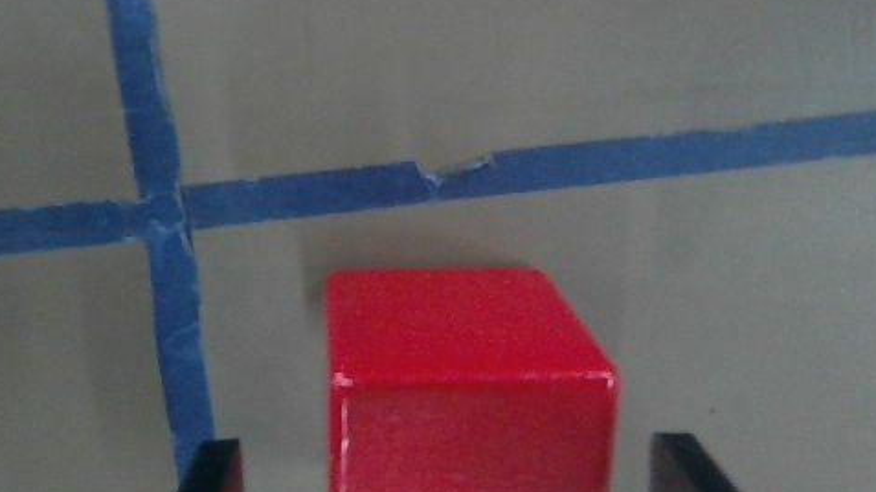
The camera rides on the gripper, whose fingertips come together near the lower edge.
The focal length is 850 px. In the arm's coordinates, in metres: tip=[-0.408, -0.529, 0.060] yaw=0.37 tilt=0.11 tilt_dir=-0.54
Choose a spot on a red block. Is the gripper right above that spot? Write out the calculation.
Red block: pixel (474, 391)
Where the gripper would land: (434, 444)
Gap right in the image ≈ 0.008 m
Gap up in the image ≈ 0.011 m
Image right, in the arm's axes = (cos(yaw), sin(yaw)) = (cos(0.37), sin(0.37)) = (0.932, 0.362)
Image up, in the arm's axes = (-sin(yaw), cos(yaw)) = (-0.362, 0.932)
Move = gap right * image right + gap up * image up = 0.008 * (0.932, 0.362) + 0.011 * (-0.362, 0.932) = (0.003, 0.013) m
New position = tip + move = (-0.408, -0.529) + (0.003, 0.013) = (-0.405, -0.516) m
Length of the move = sqrt(0.003^2 + 0.013^2) = 0.013 m
Lined up (within 0.02 m)? 0.013 < 0.02, so yes
